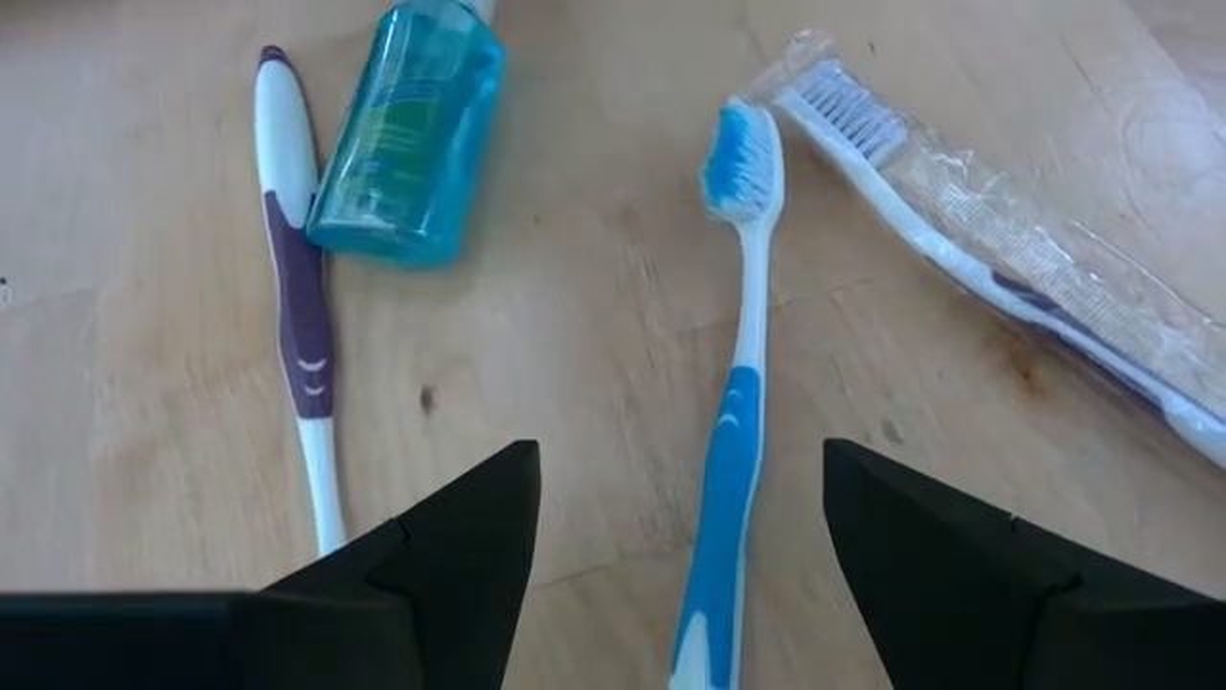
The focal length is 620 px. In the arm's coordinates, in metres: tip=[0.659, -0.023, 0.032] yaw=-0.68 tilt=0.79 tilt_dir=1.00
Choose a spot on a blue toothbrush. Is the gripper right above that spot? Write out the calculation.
Blue toothbrush: at (738, 384)
Going straight down, the gripper lands at: (679, 487)
Gap right in the picture ≈ 0.013 m
Gap up in the picture ≈ 0.020 m
Picture right, in the arm's axes = (cos(yaw), sin(yaw)) = (cos(-0.68), sin(-0.68)) = (0.778, -0.629)
Picture up, in the arm's axes = (-sin(yaw), cos(yaw)) = (0.629, 0.778)
Move = gap right × picture right + gap up × picture up = 0.013 × (0.778, -0.629) + 0.020 × (0.629, 0.778) = (0.023, 0.007) m
New position = tip + move = (0.659, -0.023) + (0.023, 0.007) = (0.682, -0.016) m
Length of the move = √(0.023² + 0.007²) = 0.024 m
Lined up (within 0.02 m)? 0.024 ≥ 0.02, so no
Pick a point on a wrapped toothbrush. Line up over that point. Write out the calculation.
Wrapped toothbrush: at (1014, 250)
Going straight down, the gripper lands at: (679, 487)
Gap right in the picture ≈ 0.073 m
Gap up in the picture ≈ 0.045 m
Picture right, in the arm's axes = (cos(yaw), sin(yaw)) = (cos(-0.68), sin(-0.68)) = (0.778, -0.629)
Picture up, in the arm's axes = (-sin(yaw), cos(yaw)) = (0.629, 0.778)
Move = gap right × picture right + gap up × picture up = 0.073 × (0.778, -0.629) + 0.045 × (0.629, 0.778) = (0.085, -0.011) m
New position = tip + move = (0.659, -0.023) + (0.085, -0.011) = (0.744, -0.034) m
Length of the move = √(0.085² + (-0.011)²) = 0.086 m
Already lined up (within 0.02 m)? 0.086 ≥ 0.02, so no
